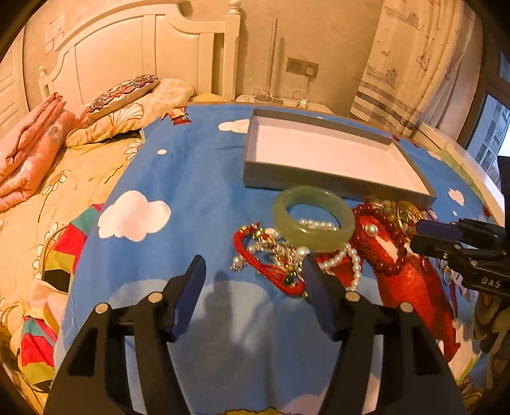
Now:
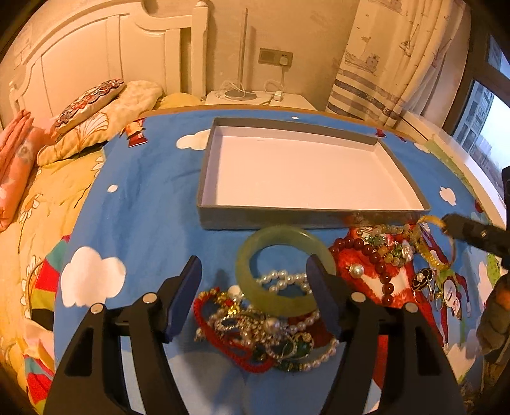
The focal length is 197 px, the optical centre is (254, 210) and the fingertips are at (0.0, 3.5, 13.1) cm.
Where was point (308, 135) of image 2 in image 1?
[332, 131]
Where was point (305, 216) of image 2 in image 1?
[331, 183]
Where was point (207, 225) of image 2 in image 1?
[249, 182]
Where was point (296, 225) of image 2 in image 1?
[323, 189]
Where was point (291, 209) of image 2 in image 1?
[321, 172]
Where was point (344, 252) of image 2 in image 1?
[361, 217]
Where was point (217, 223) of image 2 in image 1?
[258, 181]
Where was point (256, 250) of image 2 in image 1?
[288, 204]
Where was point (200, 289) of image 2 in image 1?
[241, 227]
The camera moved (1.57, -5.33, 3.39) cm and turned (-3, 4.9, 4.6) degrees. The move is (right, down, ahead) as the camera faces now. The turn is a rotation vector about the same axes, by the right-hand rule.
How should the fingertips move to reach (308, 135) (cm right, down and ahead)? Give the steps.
Same point in image 1: (332, 131)
Lens distortion: too large to triangulate
Estimated depth ~ 28.8 cm
Right of the camera ~ 8.6 cm
Down from the camera ~ -11.8 cm
Offset = (right, down, depth) - fingertips = (8.6, -11.8, 28.8) - (0.0, 3.5, 13.1) = (8.6, -15.3, 15.7) cm
If I closed now, would that point be between the fingertips? no
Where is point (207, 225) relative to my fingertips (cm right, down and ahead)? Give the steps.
Same point in image 1: (249, 182)
Lens distortion: small
Without the rotation = (249, 182) rotated by (3, -4.9, -4.6) degrees = (229, 172)
Disparity in y = 172 - 225 = -53 px
Pixels from centre = 172 - 210 = -38 px
Depth = (focal length * move down - pixels from centre * move ahead) / disparity = (197 * (-5.33) - (-38) * 3.39) / (-53) = (-1050.01 - (-128.82)) / (-53) = -921.19 / (-53) = 17.4 cm
Right of the camera = (x - centre x) * depth / focal length = (207 - 254) * 17.4 / 197 = -4.2 cm
Down from the camera = (y - centre y) * depth / focal length = (225 - 210) * 17.4 / 197 = 1.3 cm
Offset = (right, down, depth) - fingertips = (-4.2, 1.3, 17.4) - (0.0, 3.5, 13.1) = (-4.2, -2.2, 4.3) cm
If I closed now, would that point be between the fingertips? no
